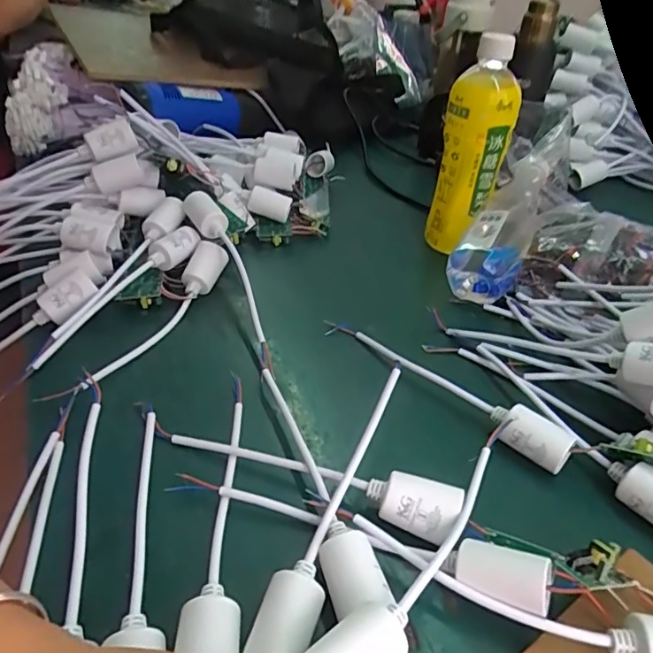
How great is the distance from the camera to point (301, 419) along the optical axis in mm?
367

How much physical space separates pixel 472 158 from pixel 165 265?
29.9cm

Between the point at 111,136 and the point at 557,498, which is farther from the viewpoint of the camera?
the point at 111,136

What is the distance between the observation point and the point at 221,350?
421 mm

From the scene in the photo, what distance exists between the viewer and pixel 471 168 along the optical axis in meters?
0.501

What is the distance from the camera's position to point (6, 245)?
20.95 inches

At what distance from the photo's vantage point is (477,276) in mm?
483

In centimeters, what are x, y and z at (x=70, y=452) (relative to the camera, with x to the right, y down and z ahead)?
(-16.4, 8.1, 33.8)

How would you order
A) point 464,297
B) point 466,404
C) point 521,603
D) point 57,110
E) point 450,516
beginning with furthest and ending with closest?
1. point 57,110
2. point 464,297
3. point 466,404
4. point 450,516
5. point 521,603

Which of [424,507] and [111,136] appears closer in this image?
[424,507]

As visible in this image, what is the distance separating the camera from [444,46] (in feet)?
2.891

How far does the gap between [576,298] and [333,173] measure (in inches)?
13.64

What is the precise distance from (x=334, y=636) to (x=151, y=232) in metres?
0.385

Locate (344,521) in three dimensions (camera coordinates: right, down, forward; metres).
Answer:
(0.010, 0.107, 0.291)

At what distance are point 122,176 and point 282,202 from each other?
160mm

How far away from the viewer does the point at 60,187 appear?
1.728ft

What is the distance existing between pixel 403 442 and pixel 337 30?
908 millimetres

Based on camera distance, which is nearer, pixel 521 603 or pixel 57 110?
pixel 521 603

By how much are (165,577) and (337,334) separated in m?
0.234

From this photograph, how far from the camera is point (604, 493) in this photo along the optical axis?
0.341 meters

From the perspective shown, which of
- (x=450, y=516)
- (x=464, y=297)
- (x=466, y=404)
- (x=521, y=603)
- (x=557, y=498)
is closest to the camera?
(x=521, y=603)

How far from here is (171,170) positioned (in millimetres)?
519

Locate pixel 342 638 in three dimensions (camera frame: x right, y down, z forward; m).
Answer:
(0.007, 0.129, 0.219)
